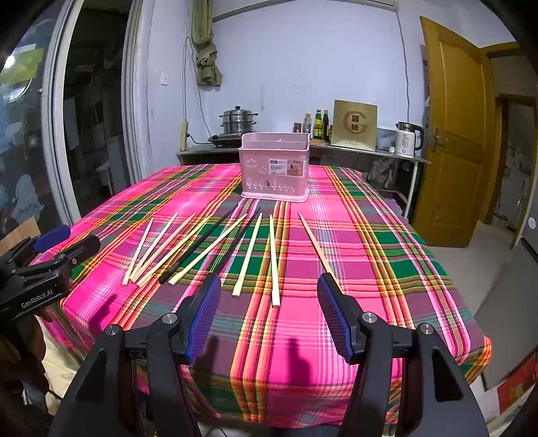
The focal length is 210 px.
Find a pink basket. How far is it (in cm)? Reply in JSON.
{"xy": [273, 160], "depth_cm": 40.1}
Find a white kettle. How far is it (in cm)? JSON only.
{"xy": [406, 137], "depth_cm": 102.6}
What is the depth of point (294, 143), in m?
0.413
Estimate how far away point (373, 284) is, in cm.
21.0
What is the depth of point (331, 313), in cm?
8.7
